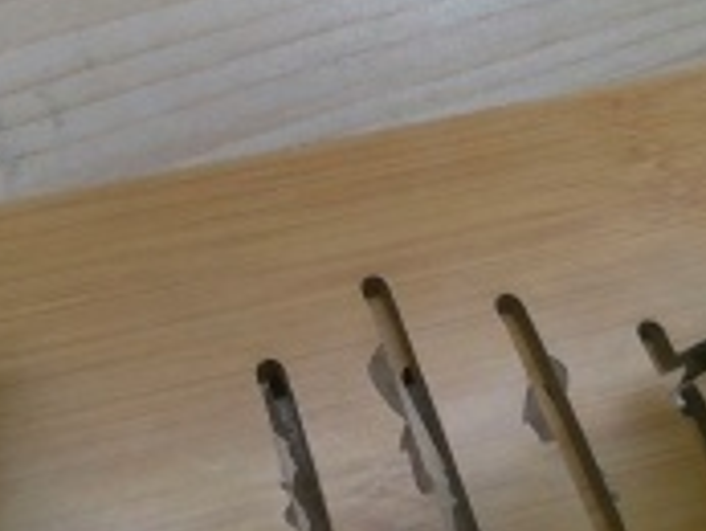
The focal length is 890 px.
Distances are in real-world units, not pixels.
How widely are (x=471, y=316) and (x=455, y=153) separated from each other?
2.5cm

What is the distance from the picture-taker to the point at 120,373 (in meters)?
0.102

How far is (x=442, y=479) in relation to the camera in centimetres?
10.1

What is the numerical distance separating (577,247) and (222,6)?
0.224 ft

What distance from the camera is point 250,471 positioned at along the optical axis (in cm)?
9.8

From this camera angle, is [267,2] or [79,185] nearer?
[79,185]

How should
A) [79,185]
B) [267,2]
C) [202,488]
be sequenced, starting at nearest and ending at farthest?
[202,488]
[79,185]
[267,2]

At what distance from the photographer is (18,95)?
0.129m

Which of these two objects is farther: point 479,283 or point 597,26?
point 597,26

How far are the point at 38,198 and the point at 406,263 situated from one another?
0.048 metres

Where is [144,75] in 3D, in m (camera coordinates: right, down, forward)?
(-0.032, -0.029, 0.134)

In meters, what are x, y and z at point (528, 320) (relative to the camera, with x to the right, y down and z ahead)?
(0.021, 0.007, 0.112)

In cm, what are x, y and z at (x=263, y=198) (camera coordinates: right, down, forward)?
(-1.2, -0.9, 11.6)

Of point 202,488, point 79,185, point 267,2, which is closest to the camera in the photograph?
point 202,488

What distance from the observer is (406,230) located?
0.380 feet

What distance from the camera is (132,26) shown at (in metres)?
0.138

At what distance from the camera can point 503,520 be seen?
9.9 cm

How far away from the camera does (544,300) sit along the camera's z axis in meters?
0.113

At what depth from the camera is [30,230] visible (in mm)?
110

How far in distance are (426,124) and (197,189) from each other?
0.033 m

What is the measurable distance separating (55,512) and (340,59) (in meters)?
0.081

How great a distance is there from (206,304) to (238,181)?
0.019 m
